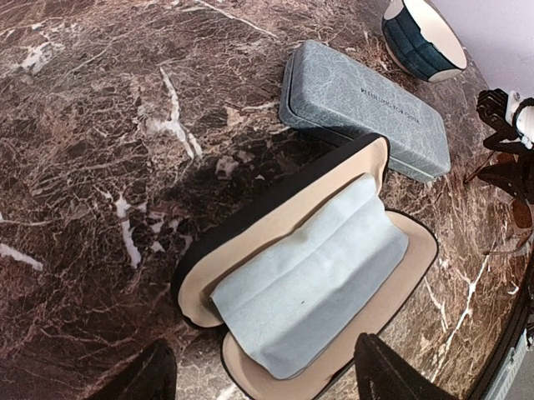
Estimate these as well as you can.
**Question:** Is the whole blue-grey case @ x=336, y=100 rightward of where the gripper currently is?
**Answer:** yes

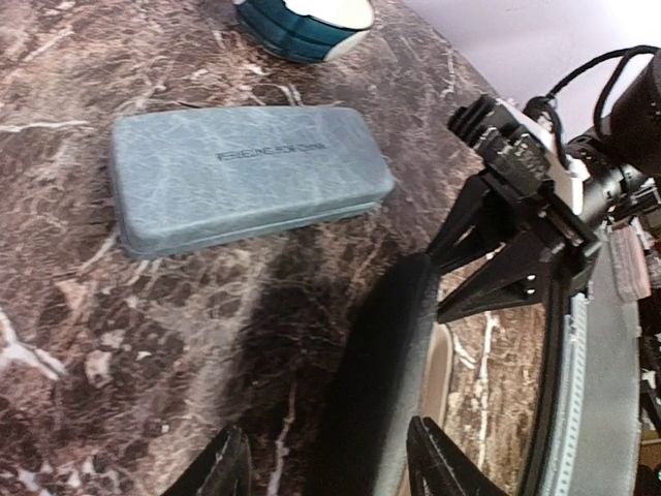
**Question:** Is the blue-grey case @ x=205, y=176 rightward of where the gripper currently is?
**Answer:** no

